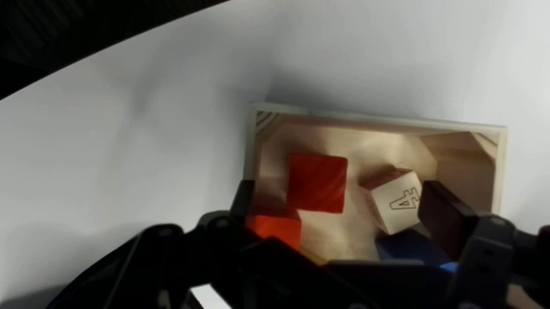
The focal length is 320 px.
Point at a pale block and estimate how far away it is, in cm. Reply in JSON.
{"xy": [392, 190], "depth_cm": 19.2}
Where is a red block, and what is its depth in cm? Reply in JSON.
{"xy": [318, 171], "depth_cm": 17.8}
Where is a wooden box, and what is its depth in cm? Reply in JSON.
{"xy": [451, 151], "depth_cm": 19.5}
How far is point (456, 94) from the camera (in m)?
0.22
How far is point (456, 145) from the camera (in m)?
0.19
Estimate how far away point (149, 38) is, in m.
0.22
